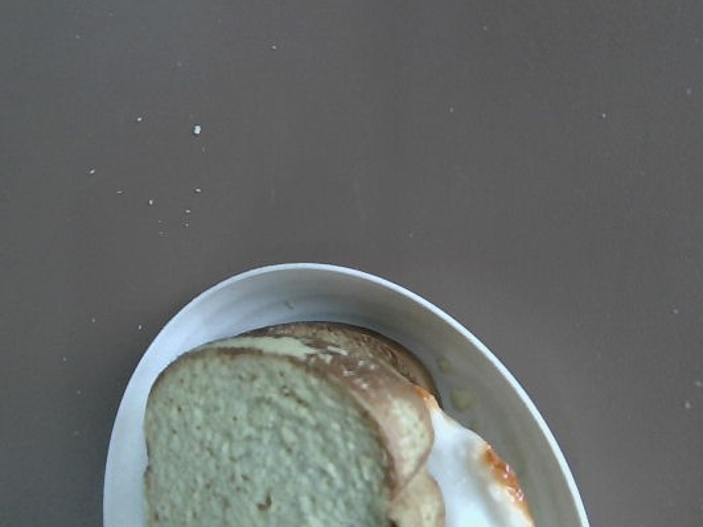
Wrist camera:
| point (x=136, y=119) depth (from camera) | 30.9 centimetres |
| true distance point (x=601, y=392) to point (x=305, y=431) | 10.6 centimetres |
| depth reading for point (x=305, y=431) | 15.2 centimetres |
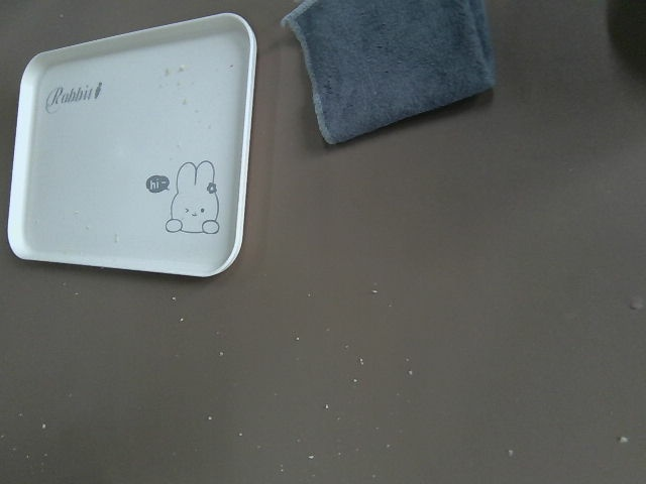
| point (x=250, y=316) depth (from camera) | 37.8 centimetres |
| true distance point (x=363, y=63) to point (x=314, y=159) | 7.9 centimetres |
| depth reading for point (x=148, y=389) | 42.2 centimetres |
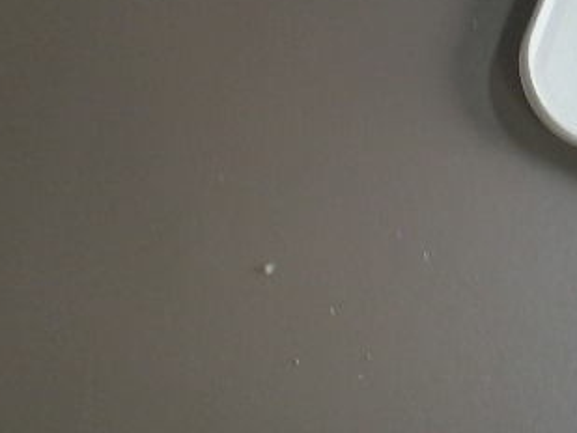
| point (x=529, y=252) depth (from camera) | 33.8 centimetres |
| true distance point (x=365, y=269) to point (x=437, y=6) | 11.3 centimetres |
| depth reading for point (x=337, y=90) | 33.2 centimetres |
